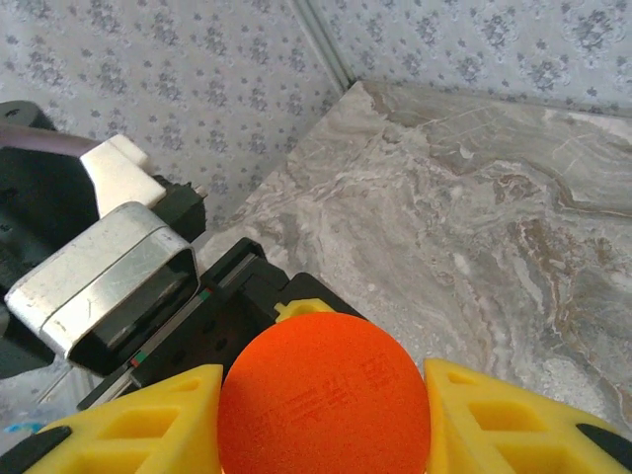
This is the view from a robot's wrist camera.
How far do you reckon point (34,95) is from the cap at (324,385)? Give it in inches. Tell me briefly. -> Straight line: 26.6 in.
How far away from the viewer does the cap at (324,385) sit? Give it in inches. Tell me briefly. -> It's roughly 3.3 in from the lens.
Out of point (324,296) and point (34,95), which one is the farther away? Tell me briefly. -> Probably point (34,95).
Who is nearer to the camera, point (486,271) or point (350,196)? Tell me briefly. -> Point (486,271), I think.
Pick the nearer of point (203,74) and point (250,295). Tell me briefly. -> Pretty sure it's point (250,295).
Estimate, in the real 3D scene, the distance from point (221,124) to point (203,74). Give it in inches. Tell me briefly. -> Estimated: 3.7 in.
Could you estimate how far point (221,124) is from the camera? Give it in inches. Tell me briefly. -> The camera is 29.1 in from point (221,124).
